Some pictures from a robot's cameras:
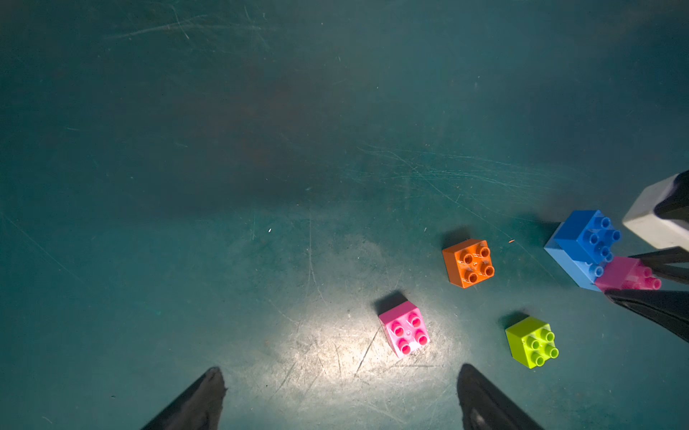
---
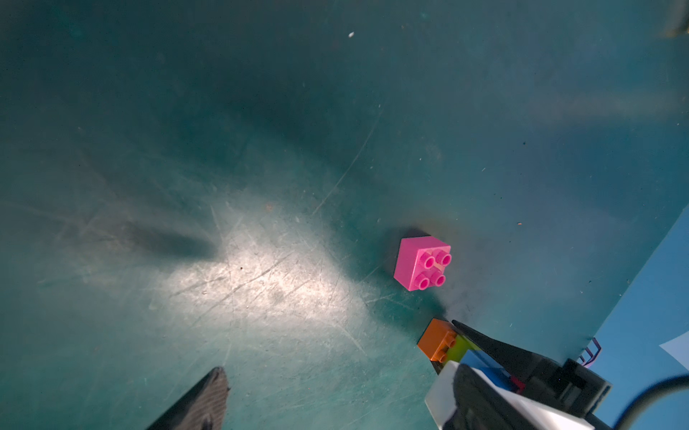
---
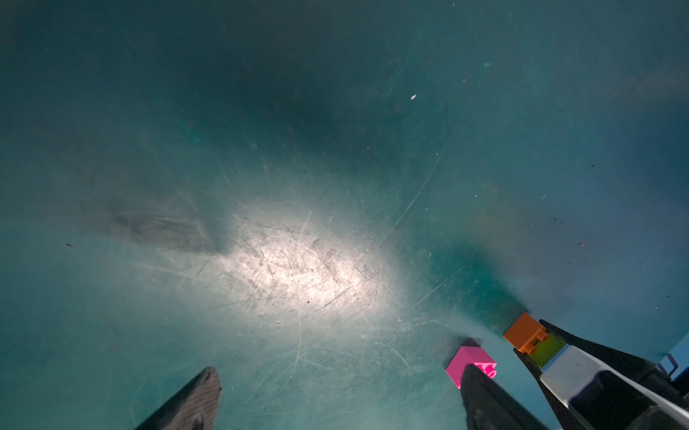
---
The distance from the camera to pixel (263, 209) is one hundred twenty-one millimetres.
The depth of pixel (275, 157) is one hundred thirteen millimetres.
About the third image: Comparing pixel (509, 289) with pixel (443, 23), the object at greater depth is pixel (509, 289).
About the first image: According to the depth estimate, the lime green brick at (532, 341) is two hundred eighteen millimetres from the camera.
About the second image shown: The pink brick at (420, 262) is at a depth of one hundred sixty-eight millimetres.
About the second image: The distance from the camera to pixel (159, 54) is ninety millimetres.
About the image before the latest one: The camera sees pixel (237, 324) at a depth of one hundred forty-five millimetres.
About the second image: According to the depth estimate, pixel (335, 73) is one hundred eighteen millimetres from the camera.
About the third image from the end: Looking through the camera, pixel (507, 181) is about two hundred twenty-five millimetres away.
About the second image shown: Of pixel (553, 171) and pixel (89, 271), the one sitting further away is pixel (553, 171).
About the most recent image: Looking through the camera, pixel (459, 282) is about one hundred ninety-two millimetres away.
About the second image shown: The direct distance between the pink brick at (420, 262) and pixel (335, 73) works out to one hundred twenty-two millimetres.
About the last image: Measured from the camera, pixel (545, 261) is two hundred sixteen millimetres away.
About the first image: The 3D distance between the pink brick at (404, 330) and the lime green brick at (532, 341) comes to one hundred twenty-five millimetres.
